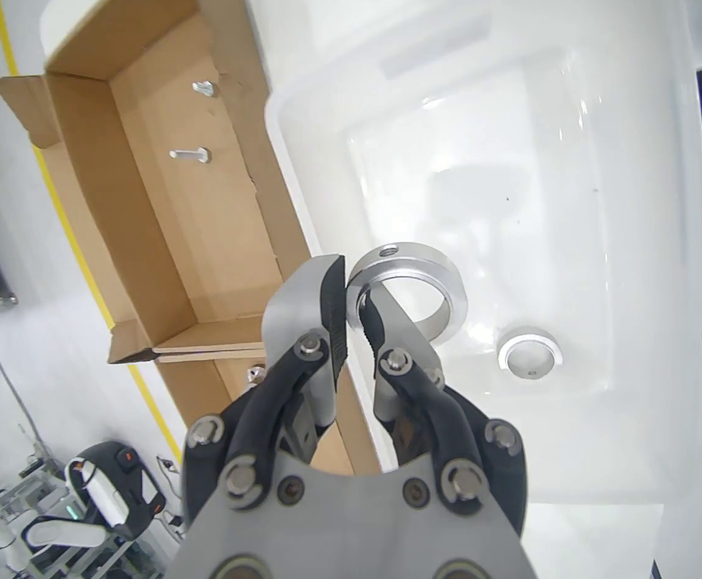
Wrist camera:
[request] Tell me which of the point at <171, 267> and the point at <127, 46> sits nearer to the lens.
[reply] the point at <127, 46>
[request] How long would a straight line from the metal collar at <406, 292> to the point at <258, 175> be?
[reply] 6.4 in
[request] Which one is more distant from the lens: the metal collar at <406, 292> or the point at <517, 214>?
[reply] the metal collar at <406, 292>
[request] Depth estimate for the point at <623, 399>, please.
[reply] 9.4 in
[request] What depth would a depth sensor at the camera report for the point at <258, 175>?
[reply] 8.9 in
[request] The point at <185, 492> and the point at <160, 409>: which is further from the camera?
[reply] the point at <160, 409>
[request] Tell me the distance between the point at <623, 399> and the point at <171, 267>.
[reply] 19.4 in
